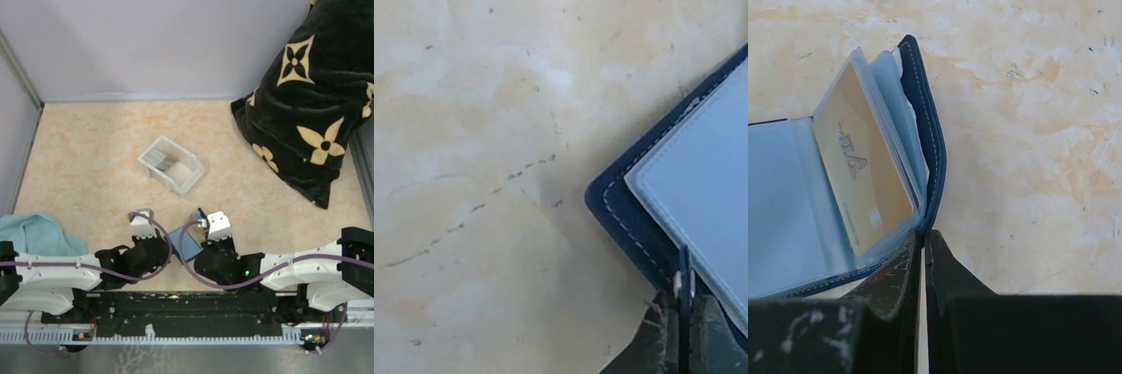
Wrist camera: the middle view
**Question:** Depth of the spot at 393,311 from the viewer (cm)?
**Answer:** 15.2 cm or so.

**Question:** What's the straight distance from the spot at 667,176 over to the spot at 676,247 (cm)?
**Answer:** Roughly 1.8 cm.

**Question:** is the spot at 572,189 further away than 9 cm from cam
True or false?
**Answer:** True

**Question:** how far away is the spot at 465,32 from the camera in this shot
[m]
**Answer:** Around 0.161 m.

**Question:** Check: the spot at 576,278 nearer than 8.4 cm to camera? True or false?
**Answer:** False

